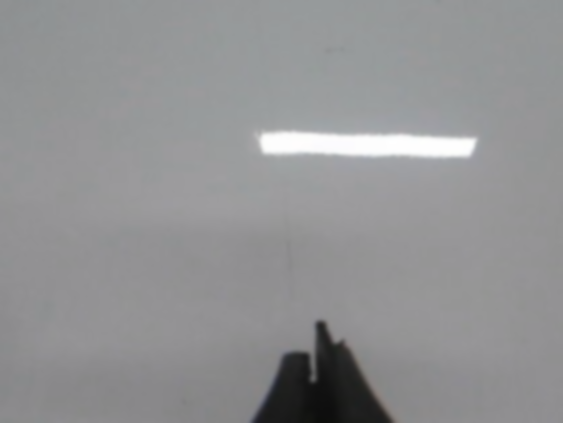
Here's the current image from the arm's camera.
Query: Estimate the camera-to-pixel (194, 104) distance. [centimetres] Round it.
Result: 31
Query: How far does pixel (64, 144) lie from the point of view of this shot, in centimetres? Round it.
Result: 31
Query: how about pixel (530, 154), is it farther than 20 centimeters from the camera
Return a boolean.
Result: true
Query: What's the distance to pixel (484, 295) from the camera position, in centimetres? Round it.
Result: 31
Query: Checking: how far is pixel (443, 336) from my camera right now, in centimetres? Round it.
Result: 31
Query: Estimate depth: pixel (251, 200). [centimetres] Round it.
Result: 31
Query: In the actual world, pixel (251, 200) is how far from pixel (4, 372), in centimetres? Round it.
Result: 14
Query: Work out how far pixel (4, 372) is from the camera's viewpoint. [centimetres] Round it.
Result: 32
